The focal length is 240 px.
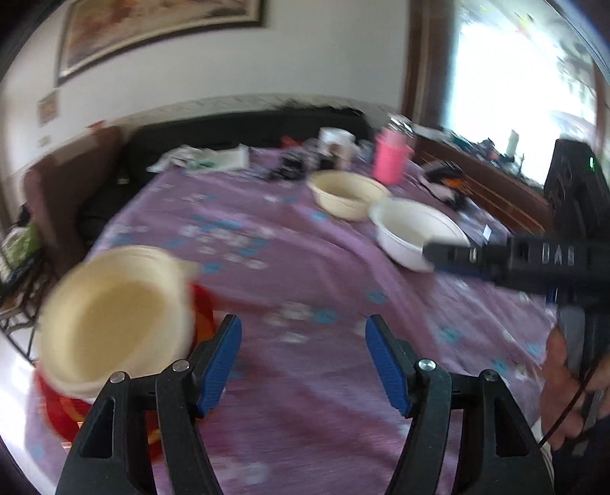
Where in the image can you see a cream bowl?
(114, 320)

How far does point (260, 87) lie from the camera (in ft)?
4.600

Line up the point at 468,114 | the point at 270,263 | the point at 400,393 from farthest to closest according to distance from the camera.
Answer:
the point at 468,114 → the point at 270,263 → the point at 400,393

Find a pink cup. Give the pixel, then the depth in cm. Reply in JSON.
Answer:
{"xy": [390, 160], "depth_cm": 53.3}

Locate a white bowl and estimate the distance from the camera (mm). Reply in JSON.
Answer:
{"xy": [412, 228], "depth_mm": 358}

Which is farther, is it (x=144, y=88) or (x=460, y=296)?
(x=144, y=88)

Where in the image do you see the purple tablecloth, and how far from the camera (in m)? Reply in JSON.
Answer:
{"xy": [305, 266], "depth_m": 0.295}

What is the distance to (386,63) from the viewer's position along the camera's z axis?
1397 millimetres

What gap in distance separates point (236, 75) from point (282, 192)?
5.039 ft

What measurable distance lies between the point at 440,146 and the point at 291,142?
914 millimetres

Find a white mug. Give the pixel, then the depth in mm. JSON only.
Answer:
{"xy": [337, 146], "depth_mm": 532}

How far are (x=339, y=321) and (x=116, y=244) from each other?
1.158ft

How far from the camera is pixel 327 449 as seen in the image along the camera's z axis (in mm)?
126

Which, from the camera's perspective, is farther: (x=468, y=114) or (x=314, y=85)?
(x=314, y=85)

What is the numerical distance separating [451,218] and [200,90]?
1.803 m

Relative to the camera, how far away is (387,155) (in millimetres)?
530

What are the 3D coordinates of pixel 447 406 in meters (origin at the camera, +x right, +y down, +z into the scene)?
(0.042, 0.044, 0.048)

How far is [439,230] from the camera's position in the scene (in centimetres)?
33.7

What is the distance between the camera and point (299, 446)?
5.02 inches

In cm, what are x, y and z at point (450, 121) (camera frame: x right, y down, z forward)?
(109.5, -101.3, 129.0)

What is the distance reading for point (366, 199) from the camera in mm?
446

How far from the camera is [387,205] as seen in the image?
0.346 meters
